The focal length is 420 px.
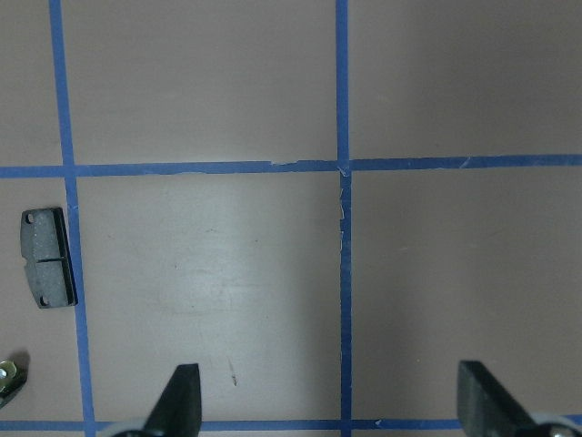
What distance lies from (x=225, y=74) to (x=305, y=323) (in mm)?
231

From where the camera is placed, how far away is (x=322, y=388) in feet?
1.287

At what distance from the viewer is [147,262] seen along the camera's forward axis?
0.381 metres

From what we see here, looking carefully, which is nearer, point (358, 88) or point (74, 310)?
point (358, 88)

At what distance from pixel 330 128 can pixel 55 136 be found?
0.241m

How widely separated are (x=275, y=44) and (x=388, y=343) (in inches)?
11.13

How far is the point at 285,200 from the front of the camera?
0.372 metres

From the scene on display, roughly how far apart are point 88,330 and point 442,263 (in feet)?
1.078

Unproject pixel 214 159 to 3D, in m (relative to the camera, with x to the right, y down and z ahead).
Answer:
(-0.069, -0.053, 0.369)

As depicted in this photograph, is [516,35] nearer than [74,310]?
Yes

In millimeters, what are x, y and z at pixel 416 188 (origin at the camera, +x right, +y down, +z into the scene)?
(107, -28, 369)

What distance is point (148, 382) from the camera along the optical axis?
395 mm

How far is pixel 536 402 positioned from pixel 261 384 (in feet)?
0.840

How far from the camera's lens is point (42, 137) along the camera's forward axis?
0.369 metres

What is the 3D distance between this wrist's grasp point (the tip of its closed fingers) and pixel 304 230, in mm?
220

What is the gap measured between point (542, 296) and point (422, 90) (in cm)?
21.2

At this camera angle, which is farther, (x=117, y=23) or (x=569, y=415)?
(x=569, y=415)

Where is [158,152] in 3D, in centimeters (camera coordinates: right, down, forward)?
(-11.8, -5.9, 36.9)

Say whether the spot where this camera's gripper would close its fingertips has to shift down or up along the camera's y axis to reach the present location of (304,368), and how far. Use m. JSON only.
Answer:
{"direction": "down", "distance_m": 0.079}

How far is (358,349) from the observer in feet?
1.270

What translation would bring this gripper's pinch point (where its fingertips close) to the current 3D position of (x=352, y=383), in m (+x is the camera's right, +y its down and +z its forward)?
(0.042, 0.094, 0.231)

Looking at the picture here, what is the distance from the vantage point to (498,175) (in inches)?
14.39

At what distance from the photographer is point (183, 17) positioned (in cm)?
35.5

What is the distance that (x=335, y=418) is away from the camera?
39.6 centimetres

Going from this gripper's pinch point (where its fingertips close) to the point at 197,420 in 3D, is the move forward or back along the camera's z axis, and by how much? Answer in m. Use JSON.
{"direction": "back", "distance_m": 0.019}
